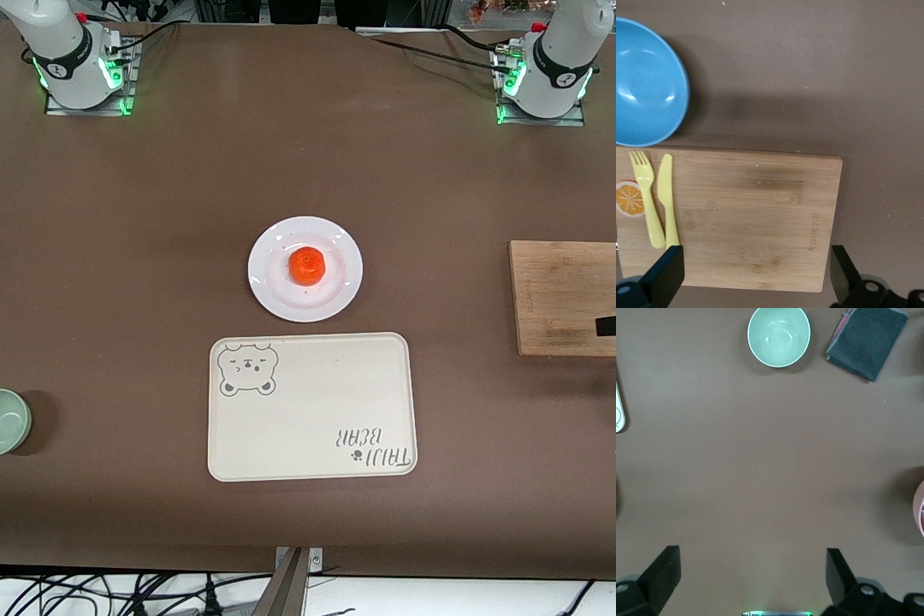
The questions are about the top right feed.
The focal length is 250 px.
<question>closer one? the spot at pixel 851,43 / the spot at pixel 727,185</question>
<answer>the spot at pixel 851,43</answer>
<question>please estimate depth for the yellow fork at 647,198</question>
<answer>roughly 0.348 meters</answer>
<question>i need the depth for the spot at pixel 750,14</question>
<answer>roughly 0.293 meters</answer>
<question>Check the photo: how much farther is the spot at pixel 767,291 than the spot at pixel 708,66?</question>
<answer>roughly 0.112 meters</answer>
